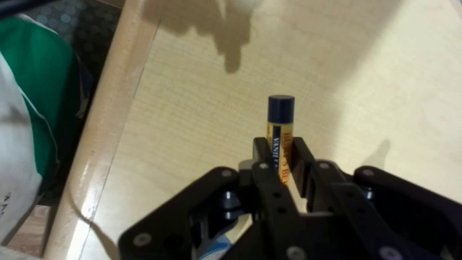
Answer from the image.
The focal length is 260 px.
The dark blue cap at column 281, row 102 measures 1.5 centimeters across.
